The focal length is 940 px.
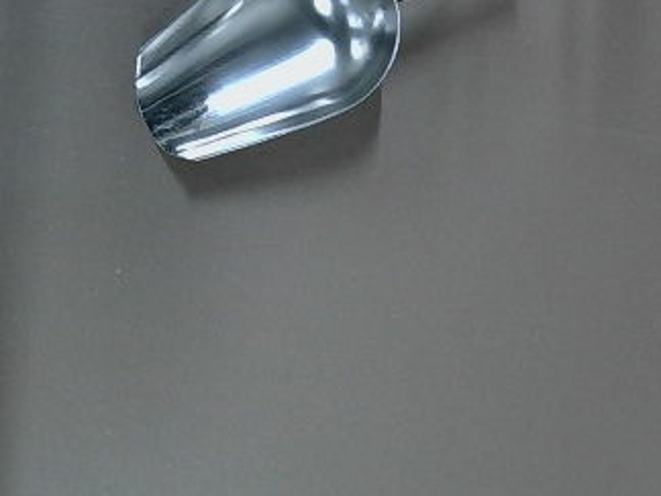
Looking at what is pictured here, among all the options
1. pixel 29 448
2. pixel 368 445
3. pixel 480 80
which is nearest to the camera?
pixel 29 448

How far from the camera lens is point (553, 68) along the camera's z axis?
56.6 centimetres

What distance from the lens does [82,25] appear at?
52.2 centimetres

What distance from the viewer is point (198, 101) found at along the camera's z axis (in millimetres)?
508

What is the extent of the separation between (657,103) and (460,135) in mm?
121

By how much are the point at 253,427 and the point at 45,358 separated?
118 millimetres

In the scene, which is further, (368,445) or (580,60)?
(580,60)

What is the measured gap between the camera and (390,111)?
1.790ft

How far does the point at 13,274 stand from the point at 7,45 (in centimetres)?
12.8

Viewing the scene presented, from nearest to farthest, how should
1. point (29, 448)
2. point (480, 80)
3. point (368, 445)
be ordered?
1. point (29, 448)
2. point (368, 445)
3. point (480, 80)

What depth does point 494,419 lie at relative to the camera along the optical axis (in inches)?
20.93

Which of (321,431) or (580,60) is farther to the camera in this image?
(580,60)

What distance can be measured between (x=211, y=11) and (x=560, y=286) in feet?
0.814

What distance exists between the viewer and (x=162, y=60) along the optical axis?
0.508 meters

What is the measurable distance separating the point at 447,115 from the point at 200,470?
244mm

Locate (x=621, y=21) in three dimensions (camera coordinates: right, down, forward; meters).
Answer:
(0.170, -0.133, 0.577)

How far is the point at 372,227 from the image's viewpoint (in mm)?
534

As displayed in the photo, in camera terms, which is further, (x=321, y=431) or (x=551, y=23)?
(x=551, y=23)

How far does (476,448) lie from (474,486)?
0.069ft

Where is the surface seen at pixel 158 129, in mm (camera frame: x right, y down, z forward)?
(-94, -65, 511)

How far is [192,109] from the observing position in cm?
50.8

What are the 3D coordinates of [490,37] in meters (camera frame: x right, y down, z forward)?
(0.092, -0.122, 0.562)

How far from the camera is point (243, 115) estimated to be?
50.8 cm
